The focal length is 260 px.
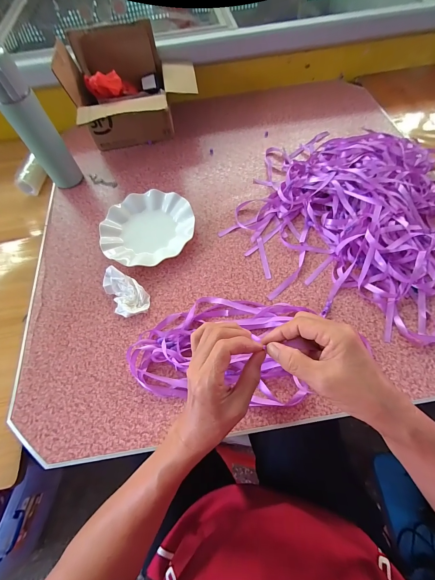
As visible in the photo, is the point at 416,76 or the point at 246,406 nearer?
the point at 246,406

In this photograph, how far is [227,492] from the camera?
406 millimetres

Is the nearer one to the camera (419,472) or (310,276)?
(419,472)

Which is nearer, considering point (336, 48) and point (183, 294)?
point (183, 294)

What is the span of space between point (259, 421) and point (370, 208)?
0.42m

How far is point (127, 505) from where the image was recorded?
280 mm

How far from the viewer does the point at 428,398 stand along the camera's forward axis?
35.9 centimetres

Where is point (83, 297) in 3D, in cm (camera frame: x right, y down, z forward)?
(-24.3, 1.4, 46.9)

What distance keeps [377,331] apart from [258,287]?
0.658 feet

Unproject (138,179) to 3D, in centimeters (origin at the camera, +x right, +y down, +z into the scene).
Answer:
(-18.1, -25.4, 59.4)

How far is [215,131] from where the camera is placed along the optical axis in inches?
26.03

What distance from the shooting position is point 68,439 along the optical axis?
1.209 ft

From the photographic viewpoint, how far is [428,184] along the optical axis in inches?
20.30

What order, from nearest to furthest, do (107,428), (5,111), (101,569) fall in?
1. (101,569)
2. (107,428)
3. (5,111)

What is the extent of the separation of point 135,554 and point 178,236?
1.477 ft

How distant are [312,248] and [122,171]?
46.5 cm

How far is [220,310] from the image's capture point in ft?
1.43

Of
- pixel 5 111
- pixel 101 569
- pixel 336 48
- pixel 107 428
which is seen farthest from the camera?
pixel 336 48

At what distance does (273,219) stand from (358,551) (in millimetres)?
505

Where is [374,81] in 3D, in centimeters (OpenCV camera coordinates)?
(44.3, -58.8, 72.8)

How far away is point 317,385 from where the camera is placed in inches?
9.42

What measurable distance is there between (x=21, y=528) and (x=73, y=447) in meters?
0.73

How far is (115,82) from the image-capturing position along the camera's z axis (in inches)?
21.90
